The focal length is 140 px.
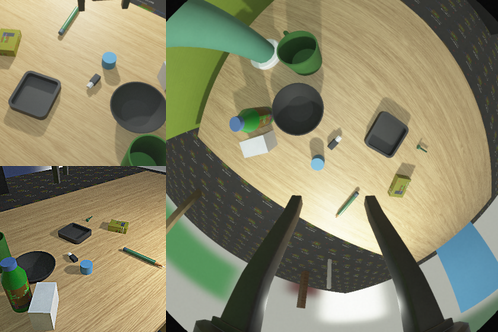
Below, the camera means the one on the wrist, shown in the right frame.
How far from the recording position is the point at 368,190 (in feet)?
1.393

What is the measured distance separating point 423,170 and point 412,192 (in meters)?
0.094

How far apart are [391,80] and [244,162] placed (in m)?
0.503

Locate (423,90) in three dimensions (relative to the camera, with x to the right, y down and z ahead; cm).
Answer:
(25.8, -21.2, 28.4)

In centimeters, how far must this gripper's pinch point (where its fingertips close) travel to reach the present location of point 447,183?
55.4

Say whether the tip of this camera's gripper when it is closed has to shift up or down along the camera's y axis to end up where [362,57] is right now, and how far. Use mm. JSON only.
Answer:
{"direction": "up", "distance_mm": 304}

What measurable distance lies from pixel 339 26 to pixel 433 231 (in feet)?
3.170

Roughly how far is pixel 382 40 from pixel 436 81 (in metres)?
0.197

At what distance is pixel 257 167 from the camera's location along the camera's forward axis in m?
0.396

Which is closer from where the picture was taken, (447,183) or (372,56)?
(372,56)

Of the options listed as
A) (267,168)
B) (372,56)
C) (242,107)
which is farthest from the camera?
(267,168)

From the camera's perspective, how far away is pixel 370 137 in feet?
1.144

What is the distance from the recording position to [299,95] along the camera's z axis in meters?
0.302

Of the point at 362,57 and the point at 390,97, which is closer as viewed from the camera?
the point at 362,57

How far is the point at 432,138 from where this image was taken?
13.51 inches

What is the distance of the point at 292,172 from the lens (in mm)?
400

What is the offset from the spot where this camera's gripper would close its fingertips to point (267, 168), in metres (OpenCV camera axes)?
(-0.203, -0.027, 0.269)

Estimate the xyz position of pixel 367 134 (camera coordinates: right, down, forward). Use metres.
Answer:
(0.092, -0.080, 0.337)

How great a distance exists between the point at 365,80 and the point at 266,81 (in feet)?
0.855

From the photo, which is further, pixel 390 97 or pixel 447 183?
pixel 447 183

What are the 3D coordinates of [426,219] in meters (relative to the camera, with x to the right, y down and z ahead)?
(0.451, 0.254, 0.503)

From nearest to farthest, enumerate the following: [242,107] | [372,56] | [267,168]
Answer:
[372,56], [242,107], [267,168]

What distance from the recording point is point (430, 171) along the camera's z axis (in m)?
0.393

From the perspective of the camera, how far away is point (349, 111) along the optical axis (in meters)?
0.323

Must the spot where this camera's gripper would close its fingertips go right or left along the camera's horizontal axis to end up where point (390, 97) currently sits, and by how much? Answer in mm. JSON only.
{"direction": "right", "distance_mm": 152}

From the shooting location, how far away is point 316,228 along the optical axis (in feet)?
5.952

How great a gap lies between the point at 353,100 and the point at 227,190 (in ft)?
6.833
